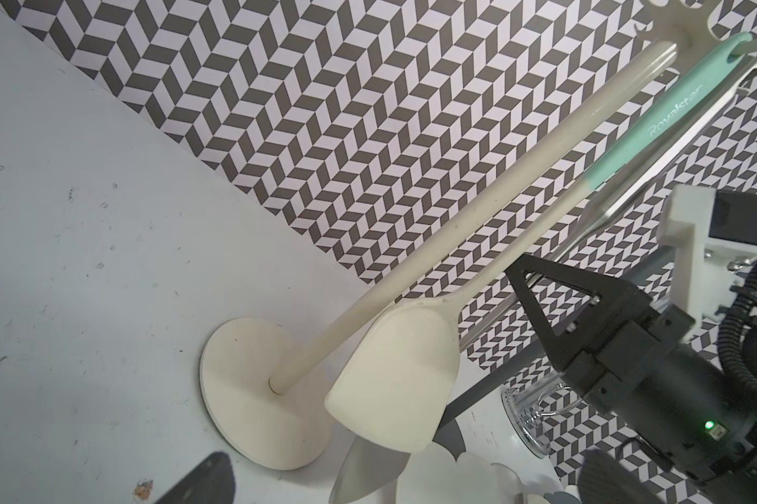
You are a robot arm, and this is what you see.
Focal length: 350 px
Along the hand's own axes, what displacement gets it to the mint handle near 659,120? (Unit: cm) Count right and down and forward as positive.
(+14.9, -6.2, +14.8)
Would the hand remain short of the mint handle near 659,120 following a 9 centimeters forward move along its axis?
yes
